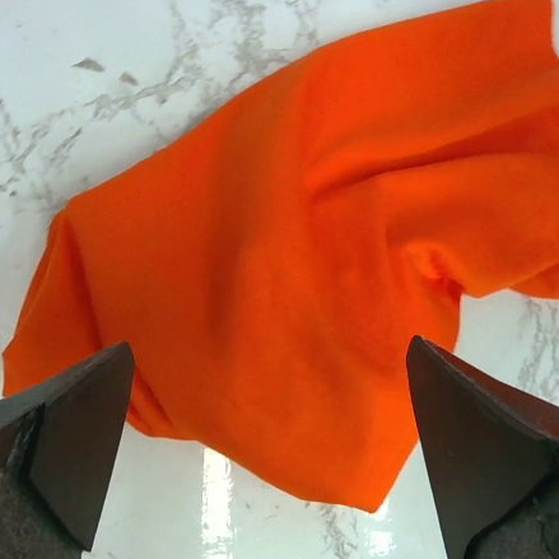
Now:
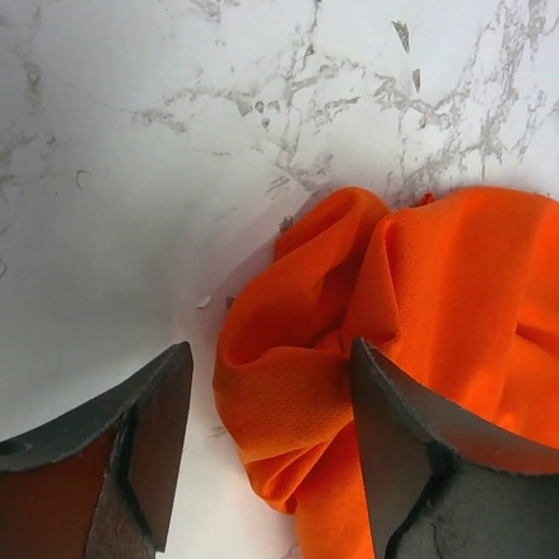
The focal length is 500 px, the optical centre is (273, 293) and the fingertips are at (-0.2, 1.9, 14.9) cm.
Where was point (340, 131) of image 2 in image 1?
[82, 157]
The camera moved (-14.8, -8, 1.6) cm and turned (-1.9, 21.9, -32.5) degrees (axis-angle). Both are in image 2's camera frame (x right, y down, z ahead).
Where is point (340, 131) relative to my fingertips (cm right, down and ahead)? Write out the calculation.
Same point in image 1: (82, 157)
Lens distortion: small
Without the rotation = (82, 157) rotated by (1.9, -21.9, 32.5) degrees = (-33, -54)
Disparity in x = -33 − 340 = -373 px
Pixels from centre = -33 − 273 = -306 px
Depth = (focal length × move right − pixels from centre × move ahead) / disparity = (500 × (-14.8) − (-306) × 1.6) / (-373) = (-7400 − (-489.6)) / (-373) = -6910.4 / (-373) = 18.5 cm
Right of the camera = (x − centre x) × depth / focal length = (340 − 273) × 18.5 / 500 = 2.5 cm
Down from the camera = (y − centre y) × depth / focal length = (131 − 293) × 18.5 / 500 = -6.0 cm
From the fingertips = (right, down, depth) − fingertips = (2.5, -6.0, 18.5) − (-0.2, 1.9, 14.9) = (2.7, -7.9, 3.6) cm
Is that point where the fingertips would close? no
